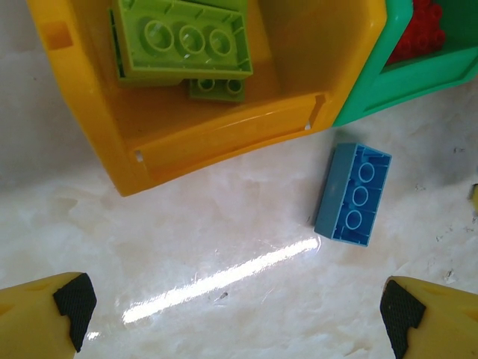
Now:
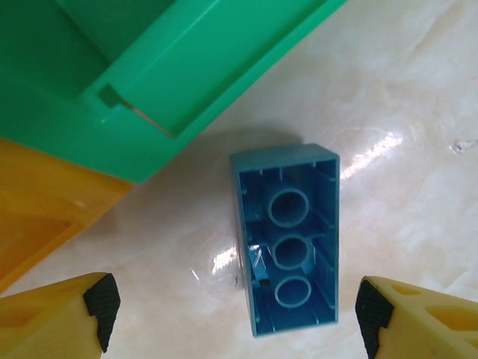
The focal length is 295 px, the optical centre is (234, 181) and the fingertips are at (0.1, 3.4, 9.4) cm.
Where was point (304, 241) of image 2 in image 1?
[366, 192]
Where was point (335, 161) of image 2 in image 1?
[390, 157]
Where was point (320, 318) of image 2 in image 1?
[360, 240]
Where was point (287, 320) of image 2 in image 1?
[346, 236]
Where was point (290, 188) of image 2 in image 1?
[369, 163]
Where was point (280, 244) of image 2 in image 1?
[358, 189]
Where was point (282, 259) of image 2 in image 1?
[355, 198]
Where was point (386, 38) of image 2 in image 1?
[402, 125]
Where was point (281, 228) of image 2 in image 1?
[360, 181]
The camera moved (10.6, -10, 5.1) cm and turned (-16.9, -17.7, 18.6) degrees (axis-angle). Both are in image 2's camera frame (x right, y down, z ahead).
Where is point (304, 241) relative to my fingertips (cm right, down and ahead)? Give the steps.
Same point in image 1: (366, 192)
Lens distortion: small
With the camera's turn undone = (366, 192) rotated by (16.9, 17.7, -18.6) degrees = (490, 22)
Shift in y = 22 - 241 = -219 px
Pixels from centre = 22 - 181 = -159 px
Depth = (focal length * move down - pixels from centre * move ahead) / shift = (295 * (-10) - (-159) * 5.1) / (-219) = (-2950 - (-810.9)) / (-219) = -2139.1 / (-219) = 9.8 cm
Right of the camera = (x - centre x) * depth / focal length = (304 - 234) * 9.8 / 295 = 2.3 cm
Down from the camera = (y - centre y) * depth / focal length = (241 - 181) * 9.8 / 295 = 2.0 cm
From the fingertips = (right, down, depth) - fingertips = (2.3, 2.0, 9.8) - (0.1, 3.4, 9.4) = (2.2, -1.4, 0.4) cm
Would the fingertips close on that exact spot? maybe
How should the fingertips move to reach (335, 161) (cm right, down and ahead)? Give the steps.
Same point in image 1: (390, 157)
Lens distortion: small
With the camera's turn undone = (390, 157) rotated by (16.9, 17.7, -18.6) degrees = (522, -44)
Shift in y = -44 - 161 = -205 px
Pixels from centre = -44 - 181 = -225 px
Depth = (focal length * move down - pixels from centre * move ahead) / shift = (295 * (-10) - (-225) * 5.1) / (-205) = (-2950 - (-1147.5)) / (-205) = -1802.5 / (-205) = 8.8 cm
Right of the camera = (x - centre x) * depth / focal length = (335 - 234) * 8.8 / 295 = 3.0 cm
Down from the camera = (y - centre y) * depth / focal length = (161 - 181) * 8.8 / 295 = -0.6 cm
From the fingertips = (right, down, depth) - fingertips = (3.0, -0.6, 8.8) - (0.1, 3.4, 9.4) = (2.9, -4.0, -0.6) cm
Would the fingertips close on that exact spot? no
